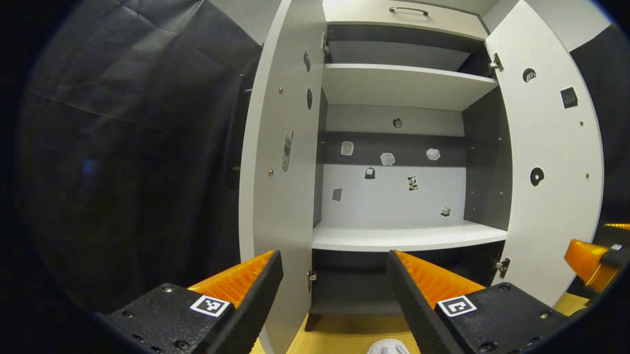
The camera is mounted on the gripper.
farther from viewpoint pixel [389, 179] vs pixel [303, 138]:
pixel [389, 179]
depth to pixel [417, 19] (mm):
380
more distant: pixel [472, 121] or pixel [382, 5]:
pixel [472, 121]
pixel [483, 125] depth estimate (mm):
481
